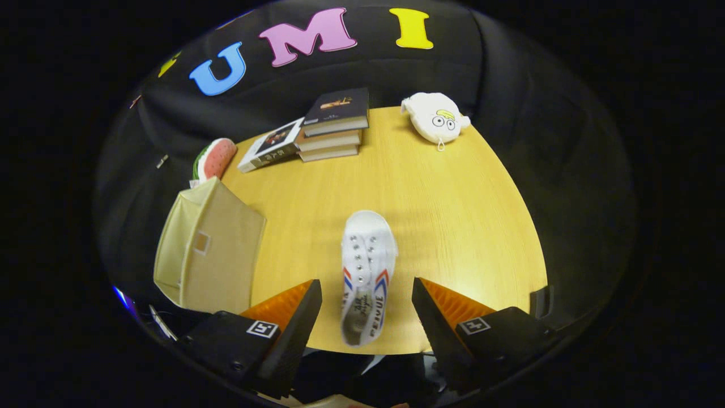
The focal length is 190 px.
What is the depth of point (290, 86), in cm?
55.3
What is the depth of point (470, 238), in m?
0.282
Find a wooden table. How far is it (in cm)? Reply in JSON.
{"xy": [453, 226], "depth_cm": 30.2}
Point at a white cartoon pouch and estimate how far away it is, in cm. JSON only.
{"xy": [435, 118], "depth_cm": 37.5}
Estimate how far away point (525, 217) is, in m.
0.269
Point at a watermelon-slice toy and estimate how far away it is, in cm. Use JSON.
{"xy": [215, 158], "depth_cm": 50.4}
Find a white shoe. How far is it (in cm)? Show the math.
Position in the image: (367, 272)
Endpoints: (343, 278), (390, 279)
Size in the image = sqrt((390 - 343)^2 + (279 - 278)^2) = 47 px
Actual size: about 6.6 cm
Distance = focal length * actual size / size in the image = 190 * 6.6 / 47 = 26.7 cm
